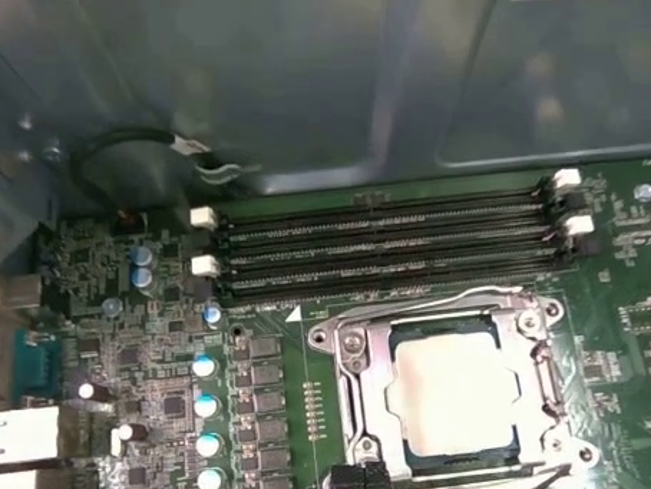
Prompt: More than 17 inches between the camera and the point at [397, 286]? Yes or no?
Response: No.

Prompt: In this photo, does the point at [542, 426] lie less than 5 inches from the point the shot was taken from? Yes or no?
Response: No.

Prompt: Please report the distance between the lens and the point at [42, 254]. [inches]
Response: 9.1 inches.

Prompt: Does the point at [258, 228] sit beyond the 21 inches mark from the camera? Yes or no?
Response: No.

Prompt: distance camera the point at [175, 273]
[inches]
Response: 9.2 inches.

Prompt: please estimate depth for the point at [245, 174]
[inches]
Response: 9.2 inches.

